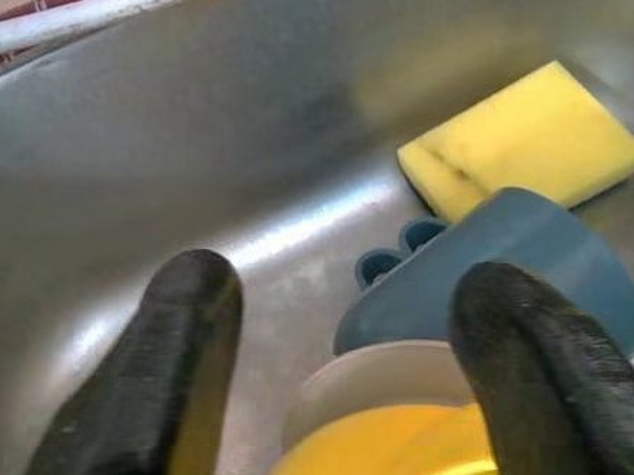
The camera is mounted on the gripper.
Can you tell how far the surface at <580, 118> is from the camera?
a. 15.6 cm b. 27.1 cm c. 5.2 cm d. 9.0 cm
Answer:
b.
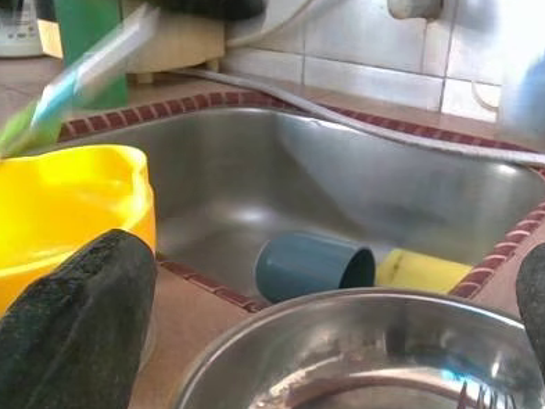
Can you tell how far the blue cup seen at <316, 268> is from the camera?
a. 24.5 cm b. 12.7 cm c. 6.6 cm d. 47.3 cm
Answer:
d.
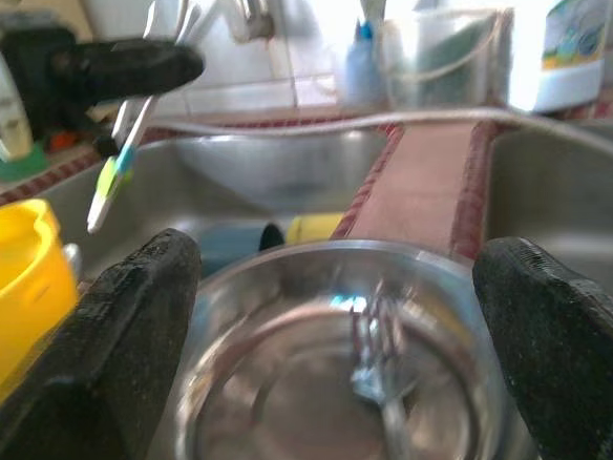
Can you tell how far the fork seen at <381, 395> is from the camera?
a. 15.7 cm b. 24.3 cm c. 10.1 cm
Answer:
a.
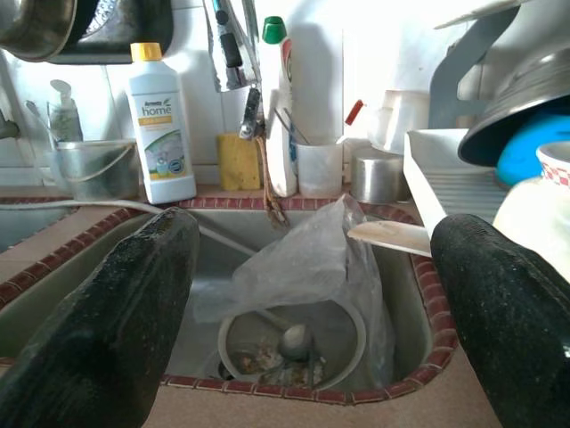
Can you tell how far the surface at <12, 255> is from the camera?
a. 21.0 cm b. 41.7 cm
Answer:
b.
